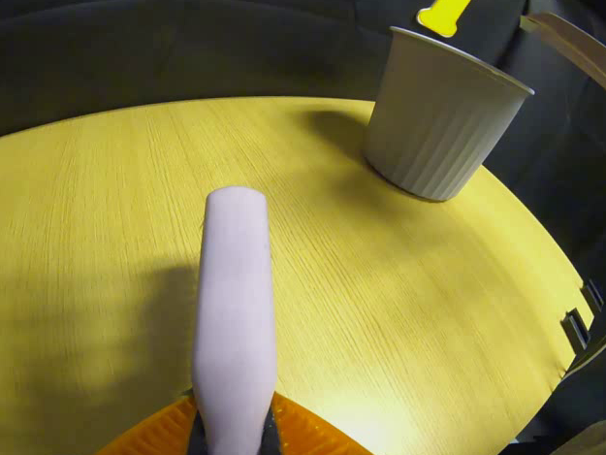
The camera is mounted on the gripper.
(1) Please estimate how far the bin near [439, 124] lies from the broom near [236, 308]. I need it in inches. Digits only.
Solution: 14.6
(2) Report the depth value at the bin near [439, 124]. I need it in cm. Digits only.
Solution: 36.0
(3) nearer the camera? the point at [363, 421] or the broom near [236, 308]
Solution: broom near [236, 308]
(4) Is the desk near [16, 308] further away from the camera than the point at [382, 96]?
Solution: Nope.
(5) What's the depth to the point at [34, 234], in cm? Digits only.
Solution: 24.7
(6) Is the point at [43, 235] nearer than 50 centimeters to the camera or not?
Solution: Yep.
